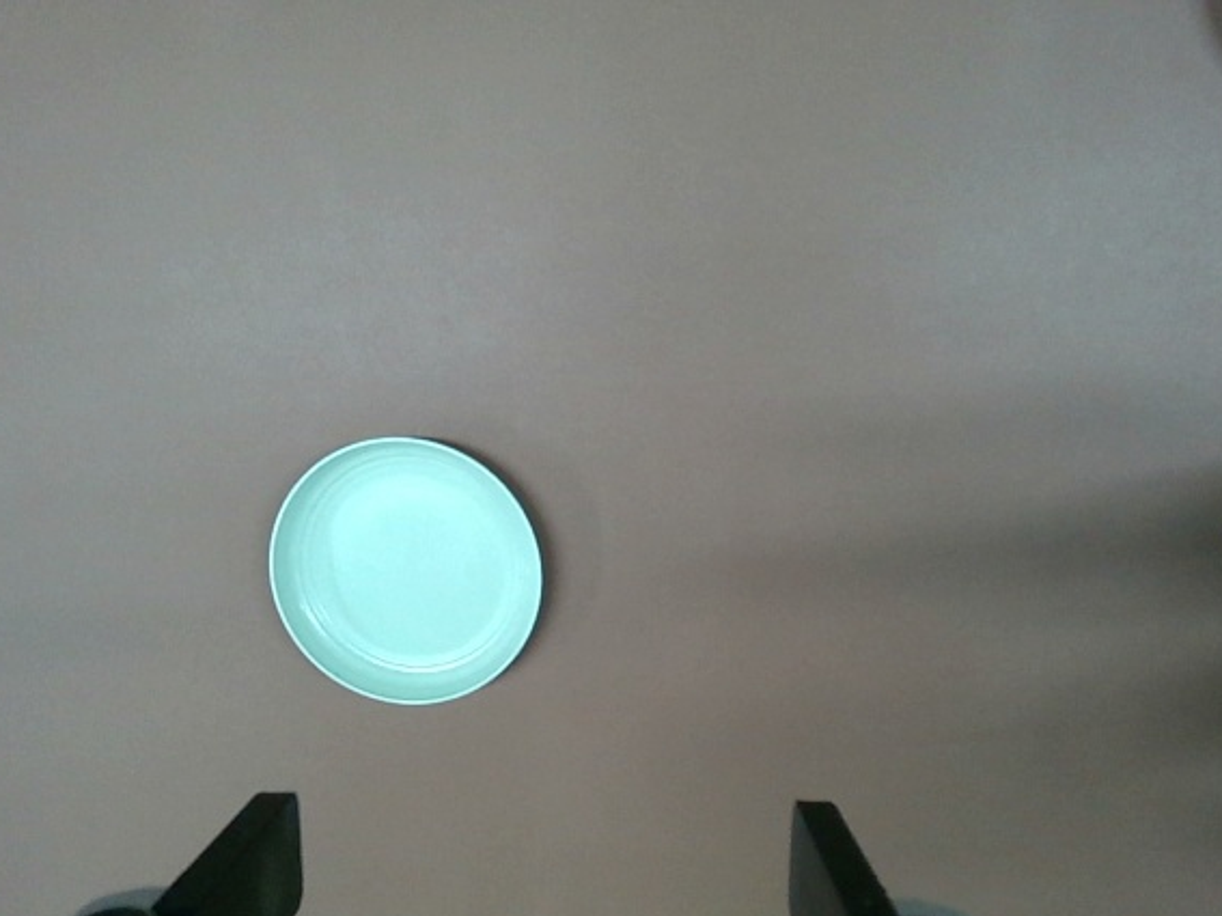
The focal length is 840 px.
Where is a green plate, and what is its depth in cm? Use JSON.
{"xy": [404, 570], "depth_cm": 62.3}
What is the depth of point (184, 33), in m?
0.56
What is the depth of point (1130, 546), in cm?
59.8
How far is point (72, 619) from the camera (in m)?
0.65
